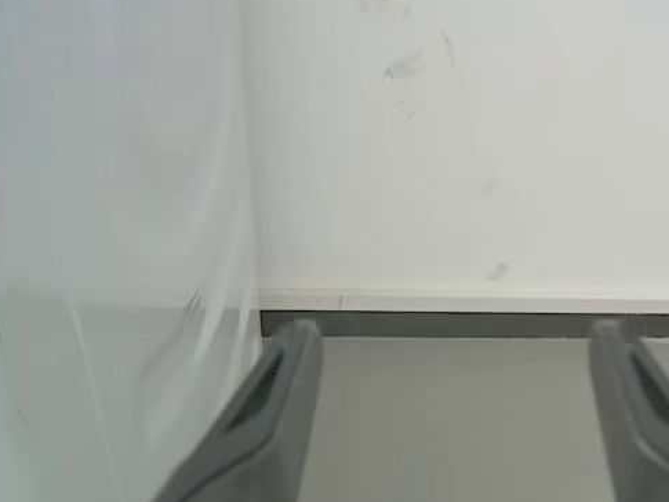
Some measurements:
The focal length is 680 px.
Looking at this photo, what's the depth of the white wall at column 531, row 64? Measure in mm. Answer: Maybe 774 mm.
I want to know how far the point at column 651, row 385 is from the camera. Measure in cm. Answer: About 9.0 cm from the camera.
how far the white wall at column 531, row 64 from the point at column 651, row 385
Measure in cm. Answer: roughly 74.5 cm
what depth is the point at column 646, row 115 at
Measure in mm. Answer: It's about 783 mm away.
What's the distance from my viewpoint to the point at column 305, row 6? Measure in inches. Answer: Close to 30.5 in.
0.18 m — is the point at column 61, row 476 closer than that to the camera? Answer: no
